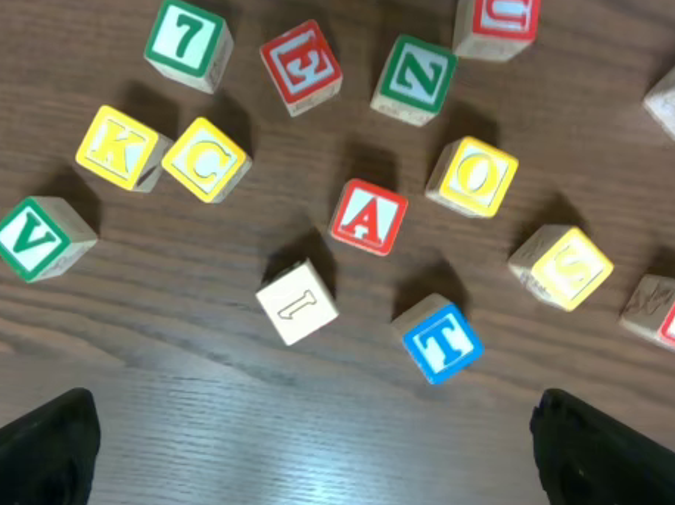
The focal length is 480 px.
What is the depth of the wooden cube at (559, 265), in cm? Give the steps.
Actual size: about 3.9 cm
Edges: (531, 237), (589, 294)
Size in the image = sqrt((589 - 531)^2 + (294 - 237)^2) = 81 px
Depth = focal length * actual size / size in the image = 480 * 3.9 / 81 = 23.1 cm
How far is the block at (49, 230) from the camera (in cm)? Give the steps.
Actual size: about 3.9 cm
Edges: (11, 267), (72, 209)
Size in the image = sqrt((72 - 11)^2 + (267 - 209)^2) = 84 px
Depth = focal length * actual size / size in the image = 480 * 3.9 / 84 = 22.3 cm
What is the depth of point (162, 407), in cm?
26.1
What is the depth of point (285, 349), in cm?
25.9
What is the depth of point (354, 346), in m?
0.26
